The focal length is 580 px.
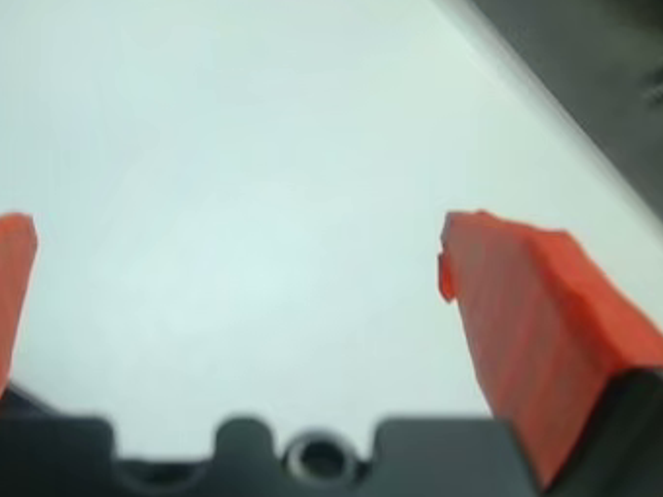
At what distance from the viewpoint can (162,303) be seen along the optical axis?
10.67 inches

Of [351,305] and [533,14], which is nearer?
[351,305]

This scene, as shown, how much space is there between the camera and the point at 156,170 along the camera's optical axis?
312 mm

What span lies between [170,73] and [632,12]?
3.190 m

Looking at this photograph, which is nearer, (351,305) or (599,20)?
(351,305)

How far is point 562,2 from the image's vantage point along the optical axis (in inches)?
106.53

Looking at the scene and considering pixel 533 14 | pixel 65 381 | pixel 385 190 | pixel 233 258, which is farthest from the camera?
pixel 533 14

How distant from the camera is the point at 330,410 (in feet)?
0.946

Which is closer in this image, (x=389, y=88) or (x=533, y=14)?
(x=389, y=88)

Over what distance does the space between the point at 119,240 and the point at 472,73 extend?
0.372 metres

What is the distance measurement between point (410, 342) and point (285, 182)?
0.391 feet

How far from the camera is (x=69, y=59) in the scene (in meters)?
0.323

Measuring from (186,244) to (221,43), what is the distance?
0.169m

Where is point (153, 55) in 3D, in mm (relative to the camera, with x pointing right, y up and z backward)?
(-111, 121, -357)

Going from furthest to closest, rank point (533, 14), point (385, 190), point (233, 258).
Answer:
1. point (533, 14)
2. point (385, 190)
3. point (233, 258)

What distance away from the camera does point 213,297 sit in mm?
288

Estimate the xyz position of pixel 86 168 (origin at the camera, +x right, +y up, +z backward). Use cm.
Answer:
(-12.7, 4.2, -29.0)

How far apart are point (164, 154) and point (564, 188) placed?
0.330 metres

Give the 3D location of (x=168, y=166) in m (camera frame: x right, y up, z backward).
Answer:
(-0.090, 0.046, -0.317)

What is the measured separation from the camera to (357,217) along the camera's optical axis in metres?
0.370

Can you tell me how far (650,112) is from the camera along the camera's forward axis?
2.526 m

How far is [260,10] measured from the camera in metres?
0.436

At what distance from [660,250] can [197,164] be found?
1.283 ft
